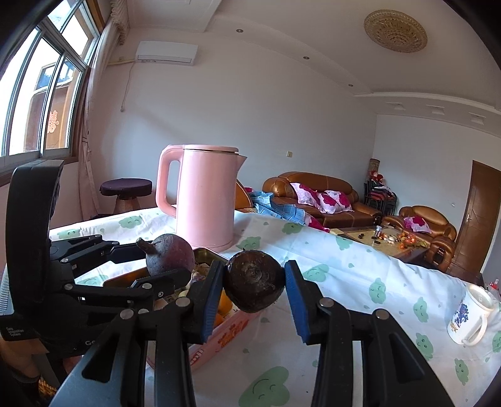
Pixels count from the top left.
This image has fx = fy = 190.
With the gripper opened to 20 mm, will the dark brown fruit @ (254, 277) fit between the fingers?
no
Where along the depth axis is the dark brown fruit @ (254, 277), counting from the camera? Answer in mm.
approx. 111 mm
